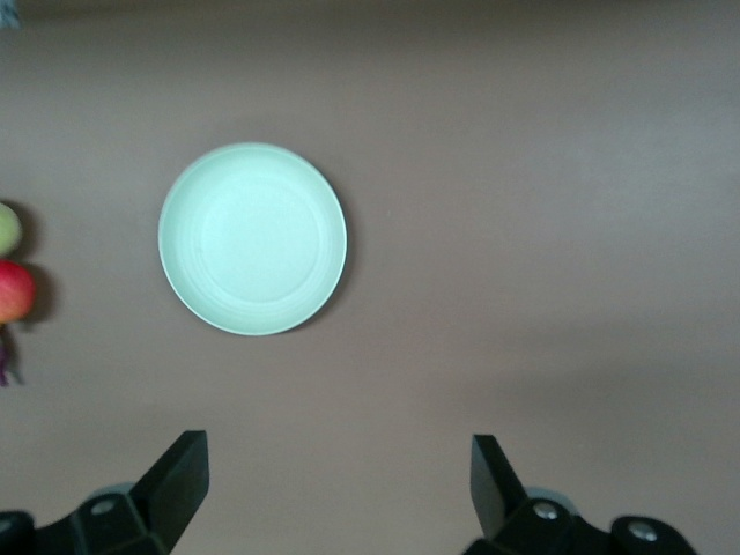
how to center the jaws on the green plate seen at (253,238)? left or right, up or down, how much
A: 132 millimetres right, 64 millimetres up
B: 132 millimetres left, 64 millimetres up
C: 132 millimetres left, 64 millimetres down
D: 132 millimetres right, 64 millimetres down
B

Advance the TCP 240 millimetres along its approach direction: would it remain short of the green plate seen at (253,238)?
A: No
B: Yes
B

